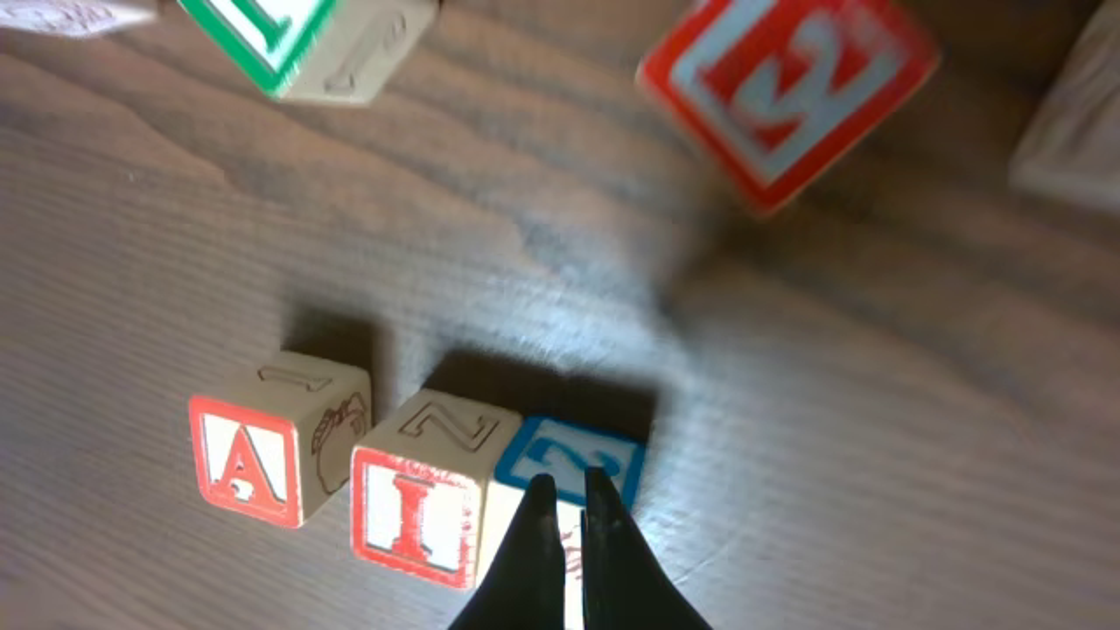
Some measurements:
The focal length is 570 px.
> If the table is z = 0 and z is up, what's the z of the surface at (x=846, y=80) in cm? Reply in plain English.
Its height is 3.0 centimetres.
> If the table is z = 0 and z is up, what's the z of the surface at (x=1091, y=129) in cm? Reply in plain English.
Its height is 1.8 centimetres.
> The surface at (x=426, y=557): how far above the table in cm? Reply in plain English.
It's 3.0 centimetres up.
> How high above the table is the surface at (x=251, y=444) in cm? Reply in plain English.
It's 3.0 centimetres up.
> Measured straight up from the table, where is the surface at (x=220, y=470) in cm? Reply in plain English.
Its height is 3.0 centimetres.
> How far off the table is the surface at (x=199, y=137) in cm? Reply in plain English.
Its height is 0.0 centimetres.
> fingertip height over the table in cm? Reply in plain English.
The tips are 4.4 centimetres up.
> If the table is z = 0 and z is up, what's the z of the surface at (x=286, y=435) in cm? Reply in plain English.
It's 3.0 centimetres up.
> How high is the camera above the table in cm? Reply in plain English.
It's 12.2 centimetres up.
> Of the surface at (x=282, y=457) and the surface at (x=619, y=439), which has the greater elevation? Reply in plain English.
The surface at (x=282, y=457) is higher.
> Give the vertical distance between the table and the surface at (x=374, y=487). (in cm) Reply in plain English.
It's 3.0 centimetres up.
